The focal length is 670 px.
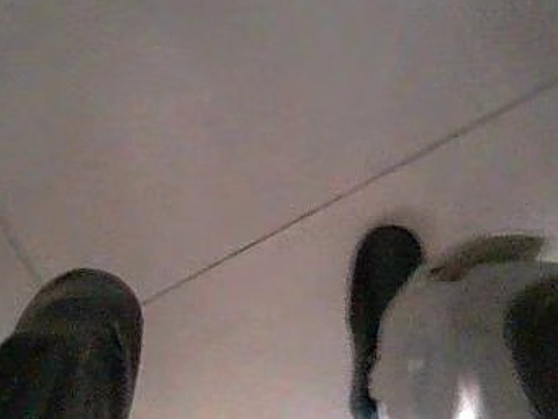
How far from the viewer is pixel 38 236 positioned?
0.622 metres

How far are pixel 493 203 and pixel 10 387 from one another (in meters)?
0.580

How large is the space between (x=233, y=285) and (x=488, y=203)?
0.243 m

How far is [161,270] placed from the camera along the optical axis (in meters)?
0.615

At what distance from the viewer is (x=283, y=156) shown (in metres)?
0.604

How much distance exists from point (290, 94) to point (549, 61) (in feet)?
0.738

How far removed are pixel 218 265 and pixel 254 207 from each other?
0.064 meters

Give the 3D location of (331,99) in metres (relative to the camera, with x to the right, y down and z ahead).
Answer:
(0.046, -0.096, 0.598)

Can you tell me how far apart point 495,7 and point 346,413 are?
385mm

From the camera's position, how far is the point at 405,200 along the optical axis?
1.982ft

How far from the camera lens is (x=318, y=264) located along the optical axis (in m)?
0.611

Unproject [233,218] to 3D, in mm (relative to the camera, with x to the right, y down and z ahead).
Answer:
(-42, 9, 610)

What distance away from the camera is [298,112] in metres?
0.600

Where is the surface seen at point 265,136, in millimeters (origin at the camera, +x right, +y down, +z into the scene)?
(-12, -64, 603)

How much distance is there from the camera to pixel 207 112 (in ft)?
1.981

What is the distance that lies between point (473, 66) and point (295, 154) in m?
0.172

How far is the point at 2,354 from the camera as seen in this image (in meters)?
0.073

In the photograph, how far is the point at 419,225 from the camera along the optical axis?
0.606 metres
